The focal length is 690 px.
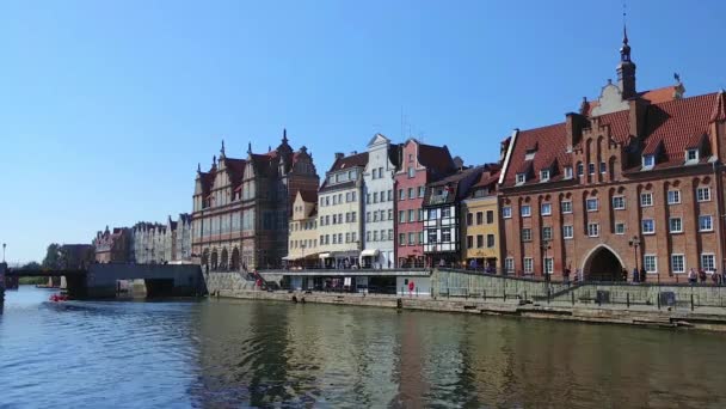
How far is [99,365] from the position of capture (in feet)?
112

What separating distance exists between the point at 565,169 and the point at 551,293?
14831mm

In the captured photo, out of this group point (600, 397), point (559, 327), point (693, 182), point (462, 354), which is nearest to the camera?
point (600, 397)

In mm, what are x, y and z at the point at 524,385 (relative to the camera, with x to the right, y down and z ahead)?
(6287, 7029, 26812)

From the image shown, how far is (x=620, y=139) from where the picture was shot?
2574 inches

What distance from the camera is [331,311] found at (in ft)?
225

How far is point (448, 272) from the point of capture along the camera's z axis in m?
71.2

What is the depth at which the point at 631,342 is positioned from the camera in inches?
1535

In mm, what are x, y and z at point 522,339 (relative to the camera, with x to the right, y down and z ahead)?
(9572, 8067, 41438)

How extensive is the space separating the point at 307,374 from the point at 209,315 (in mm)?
39566

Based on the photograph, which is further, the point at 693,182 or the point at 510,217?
the point at 510,217

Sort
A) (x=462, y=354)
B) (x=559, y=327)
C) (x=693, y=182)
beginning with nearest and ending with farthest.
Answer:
(x=462, y=354), (x=559, y=327), (x=693, y=182)

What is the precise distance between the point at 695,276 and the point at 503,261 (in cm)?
2206

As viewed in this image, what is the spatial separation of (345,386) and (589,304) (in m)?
32.4

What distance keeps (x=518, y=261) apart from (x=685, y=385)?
44932mm

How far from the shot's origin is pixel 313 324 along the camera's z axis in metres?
54.1

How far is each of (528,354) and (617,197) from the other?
32.7 m

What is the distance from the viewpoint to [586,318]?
50562mm

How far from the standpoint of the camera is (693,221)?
186ft

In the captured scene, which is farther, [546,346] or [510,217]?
[510,217]

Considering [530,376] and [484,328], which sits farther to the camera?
[484,328]

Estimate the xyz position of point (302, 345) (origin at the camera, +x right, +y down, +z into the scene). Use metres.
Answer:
(-3.57, 8.32, 40.91)

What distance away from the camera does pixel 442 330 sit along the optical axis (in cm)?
4753
